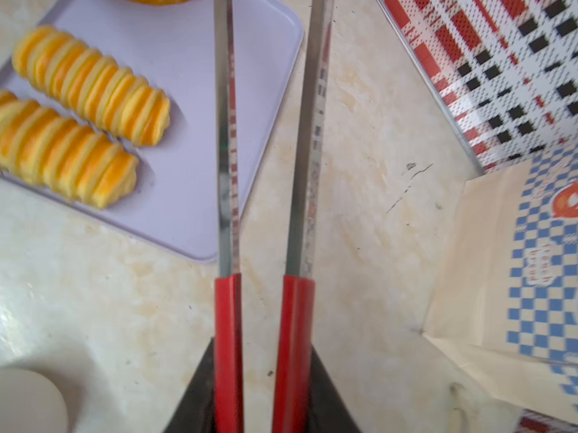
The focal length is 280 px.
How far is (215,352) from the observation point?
68 millimetres

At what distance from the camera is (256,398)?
30.1 centimetres

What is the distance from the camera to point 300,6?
1.460 feet

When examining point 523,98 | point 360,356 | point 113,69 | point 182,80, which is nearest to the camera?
point 113,69

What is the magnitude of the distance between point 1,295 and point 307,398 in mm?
292

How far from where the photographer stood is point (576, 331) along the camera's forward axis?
11.52 inches

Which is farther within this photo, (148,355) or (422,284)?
(422,284)

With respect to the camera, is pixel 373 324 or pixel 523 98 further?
pixel 523 98

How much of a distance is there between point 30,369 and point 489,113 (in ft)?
2.466

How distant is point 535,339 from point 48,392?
1.453ft

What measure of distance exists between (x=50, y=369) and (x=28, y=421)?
0.060 meters

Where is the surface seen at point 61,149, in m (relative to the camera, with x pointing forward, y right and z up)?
(0.219, -0.196, 0.054)

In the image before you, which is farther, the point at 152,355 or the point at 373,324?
the point at 373,324

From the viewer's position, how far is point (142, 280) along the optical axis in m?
0.271

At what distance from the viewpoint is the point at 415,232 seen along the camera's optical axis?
454 millimetres

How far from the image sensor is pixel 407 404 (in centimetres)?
38.5

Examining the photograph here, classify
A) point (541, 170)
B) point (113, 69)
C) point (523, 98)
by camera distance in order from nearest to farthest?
point (113, 69) < point (541, 170) < point (523, 98)

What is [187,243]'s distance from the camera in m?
0.294

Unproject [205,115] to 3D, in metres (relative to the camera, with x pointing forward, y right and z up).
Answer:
(0.331, -0.103, 0.117)

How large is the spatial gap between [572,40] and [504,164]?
206 mm

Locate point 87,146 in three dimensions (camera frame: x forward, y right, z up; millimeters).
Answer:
(228, -179, 58)

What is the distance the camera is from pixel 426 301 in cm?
43.5

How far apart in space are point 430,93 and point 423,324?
388 mm
